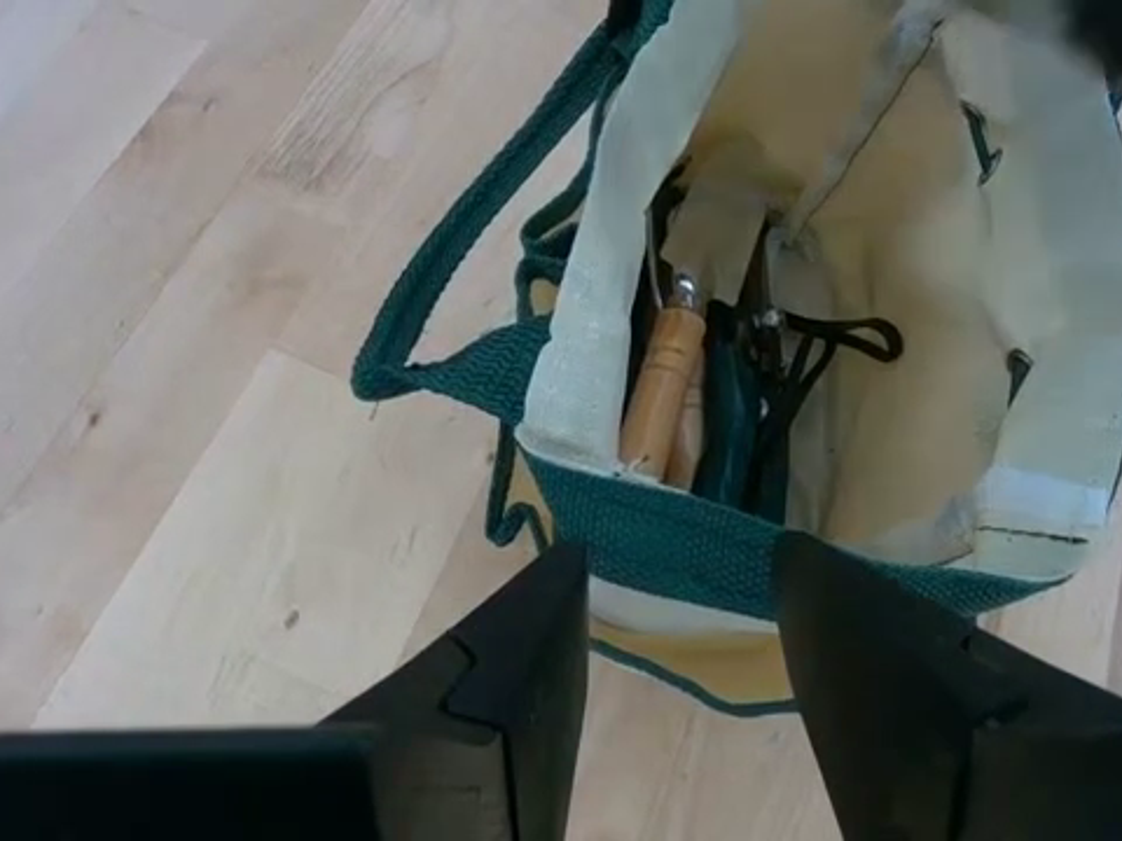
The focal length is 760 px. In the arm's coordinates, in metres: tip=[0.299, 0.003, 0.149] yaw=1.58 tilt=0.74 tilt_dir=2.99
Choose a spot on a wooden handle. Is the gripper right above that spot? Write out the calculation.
Wooden handle: at (674, 351)
Where the gripper would land: (638, 592)
Error right in the picture ≈ 0.029 m
Error up in the picture ≈ 0.092 m
Picture right, in the arm's axes = (cos(yaw), sin(yaw)) = (cos(1.58), sin(1.58)) = (-0.009, 1.000)
Picture up, in the arm's axes = (-sin(yaw), cos(yaw)) = (-1.000, -0.009)
Move = error right × picture right + error up × picture up = 0.029 × (-0.009, 1.000) + 0.092 × (-1.000, -0.009) = (-0.092, 0.028) m
Target = tip + move = (0.299, 0.003) + (-0.092, 0.028) = (0.207, 0.031) m
Distance to move = √((-0.092)² + 0.028²) = 0.096 m
Lined up (within 0.02 m)? 0.096 ≥ 0.02, so no
